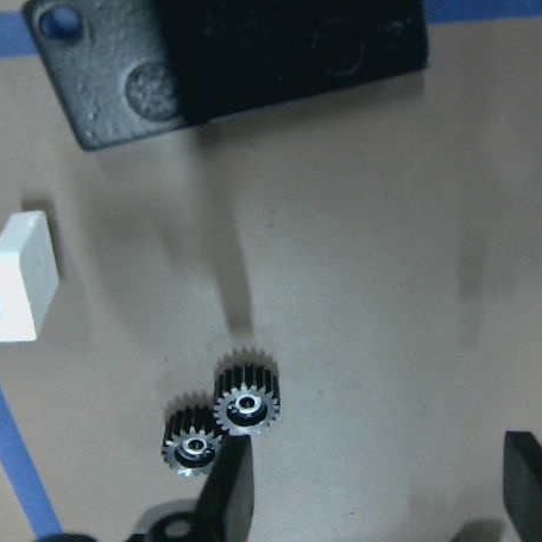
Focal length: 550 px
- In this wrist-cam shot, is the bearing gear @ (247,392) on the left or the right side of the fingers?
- Left for the bearing gear @ (247,392).
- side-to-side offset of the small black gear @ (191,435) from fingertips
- 5.9 centimeters to the left.
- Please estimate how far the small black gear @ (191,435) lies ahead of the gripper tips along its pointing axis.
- Around 1.9 centimeters to go.
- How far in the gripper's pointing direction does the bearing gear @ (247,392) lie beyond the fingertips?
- The bearing gear @ (247,392) is 1.8 centimeters ahead.
